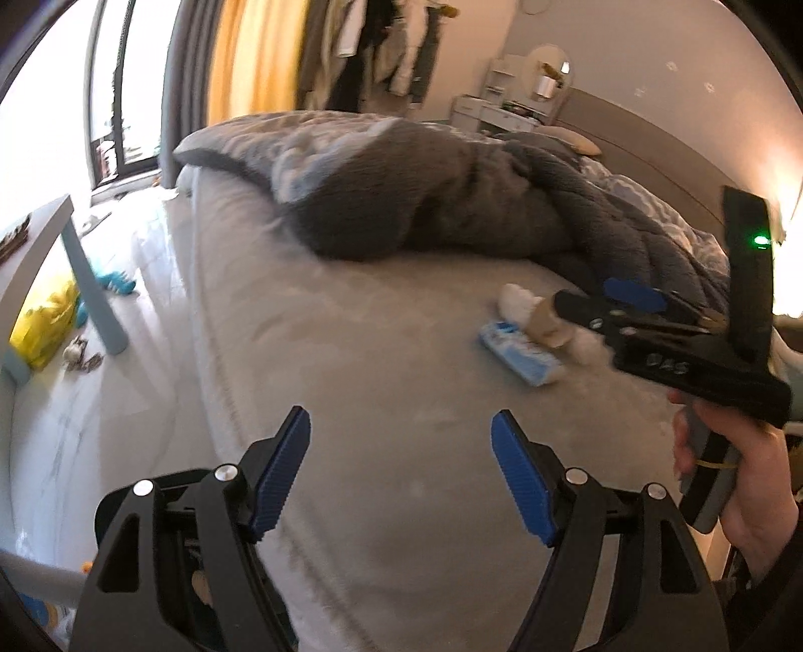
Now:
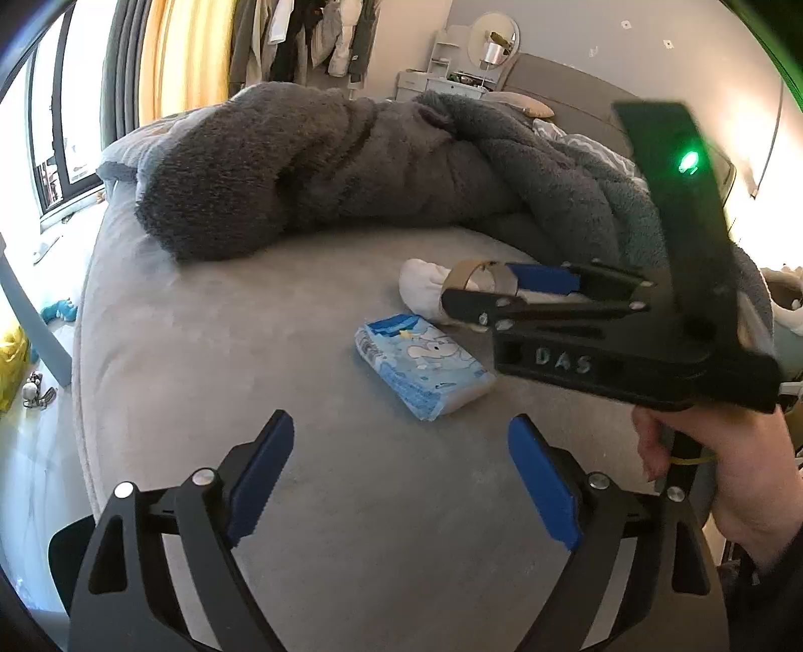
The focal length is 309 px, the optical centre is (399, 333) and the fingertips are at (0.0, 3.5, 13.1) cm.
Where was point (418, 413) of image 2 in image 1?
[531, 379]
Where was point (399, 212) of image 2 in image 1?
[492, 243]
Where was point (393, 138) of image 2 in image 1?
[498, 185]
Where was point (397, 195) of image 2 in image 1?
[495, 230]
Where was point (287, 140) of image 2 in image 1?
[430, 176]
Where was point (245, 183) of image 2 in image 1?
[398, 206]
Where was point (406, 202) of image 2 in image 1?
[499, 237]
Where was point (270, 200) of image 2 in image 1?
[410, 221]
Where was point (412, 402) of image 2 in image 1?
[529, 371]
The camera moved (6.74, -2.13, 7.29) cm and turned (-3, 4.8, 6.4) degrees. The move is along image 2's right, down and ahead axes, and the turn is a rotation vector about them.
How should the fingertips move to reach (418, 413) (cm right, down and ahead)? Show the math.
In image 1: (531, 379)
Lens distortion: too large to triangulate
Estimated depth ≈ 14.2 cm
Right of the camera = (x - centre x) * depth / focal length = (418 - 399) * 14.2 / 309 = 0.9 cm
Down from the camera = (y - centre y) * depth / focal length = (413 - 333) * 14.2 / 309 = 3.7 cm
From the fingertips = (right, down, depth) - fingertips = (0.9, 3.7, 14.2) - (0.0, 3.5, 13.1) = (0.9, 0.2, 1.1) cm
Would the fingertips close on that exact spot? maybe
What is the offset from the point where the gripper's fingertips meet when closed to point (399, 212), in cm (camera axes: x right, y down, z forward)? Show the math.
In image 1: (492, 243)
Lens distortion: too large to triangulate
Estimated depth ≈ 27.3 cm
Right of the camera ≈ 0.0 cm
Down from the camera ≈ -11.3 cm
From the fingertips = (right, down, depth) - fingertips = (0.0, -11.3, 27.3) - (0.0, 3.5, 13.1) = (0.0, -14.8, 14.2) cm
Would the fingertips close on that exact spot? no
